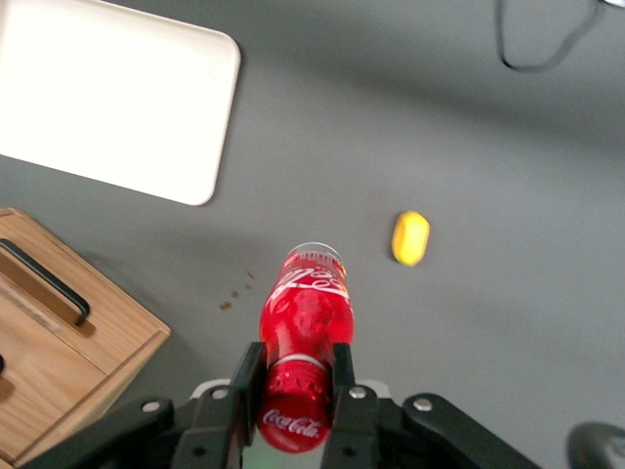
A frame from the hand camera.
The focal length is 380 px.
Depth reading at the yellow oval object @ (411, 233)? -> 22.4 inches.
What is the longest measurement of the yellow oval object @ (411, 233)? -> 3.2 inches.
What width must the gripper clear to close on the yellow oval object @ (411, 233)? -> 2.1 inches.
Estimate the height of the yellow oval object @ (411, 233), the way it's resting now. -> 1.8 inches.
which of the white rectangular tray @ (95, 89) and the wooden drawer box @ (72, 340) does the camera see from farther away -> The white rectangular tray.
